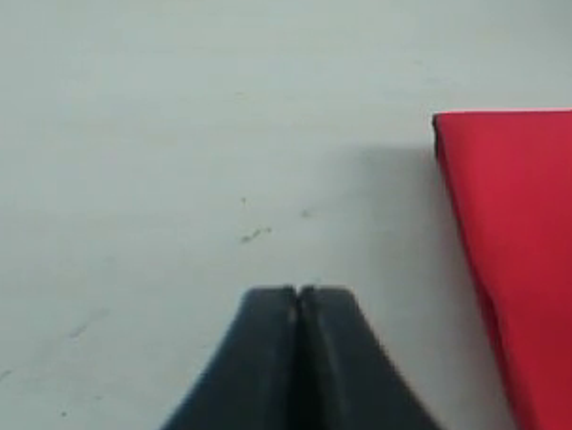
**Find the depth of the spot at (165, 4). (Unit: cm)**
It's about 52.3 cm away.

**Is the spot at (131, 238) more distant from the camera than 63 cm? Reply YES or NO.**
NO

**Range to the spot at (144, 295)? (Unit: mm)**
Looks like 358 mm.

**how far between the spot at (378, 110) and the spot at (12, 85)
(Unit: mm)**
Looks like 184 mm.

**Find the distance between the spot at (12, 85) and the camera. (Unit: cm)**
Its depth is about 46.5 cm.

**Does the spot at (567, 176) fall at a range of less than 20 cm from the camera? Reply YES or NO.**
NO

